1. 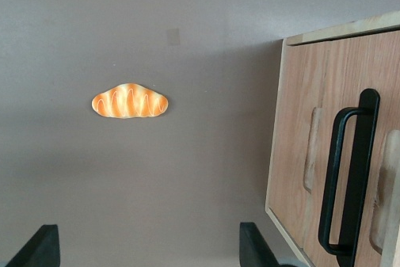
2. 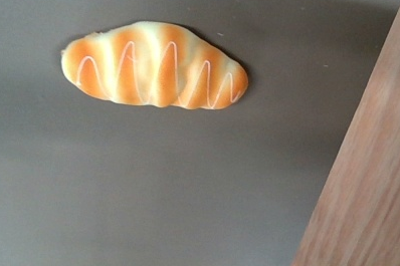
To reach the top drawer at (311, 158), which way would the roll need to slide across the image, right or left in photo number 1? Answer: right
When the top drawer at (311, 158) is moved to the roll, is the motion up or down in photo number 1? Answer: up
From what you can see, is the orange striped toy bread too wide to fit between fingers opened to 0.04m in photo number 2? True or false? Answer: True.
